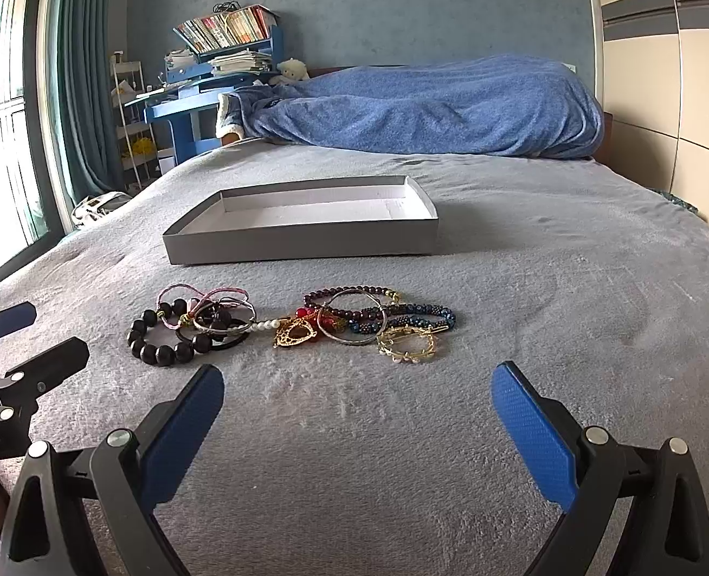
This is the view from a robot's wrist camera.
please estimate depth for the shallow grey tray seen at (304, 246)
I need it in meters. 0.321 m
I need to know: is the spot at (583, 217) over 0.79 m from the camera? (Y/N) N
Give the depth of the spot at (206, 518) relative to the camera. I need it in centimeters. 11.1 cm
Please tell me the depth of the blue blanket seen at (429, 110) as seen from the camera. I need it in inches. 38.2 in
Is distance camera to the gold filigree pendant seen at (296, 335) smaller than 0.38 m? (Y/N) Y
